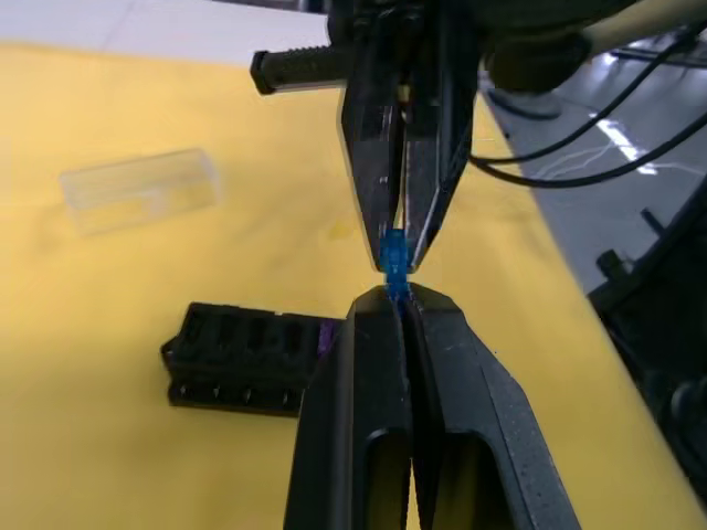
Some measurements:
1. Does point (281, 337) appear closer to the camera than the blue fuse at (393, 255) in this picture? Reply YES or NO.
NO
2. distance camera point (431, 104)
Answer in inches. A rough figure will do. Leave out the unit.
4
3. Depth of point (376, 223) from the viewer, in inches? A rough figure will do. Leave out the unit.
4
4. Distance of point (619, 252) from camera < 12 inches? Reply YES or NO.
NO
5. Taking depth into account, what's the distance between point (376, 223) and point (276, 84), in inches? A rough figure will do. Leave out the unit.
5
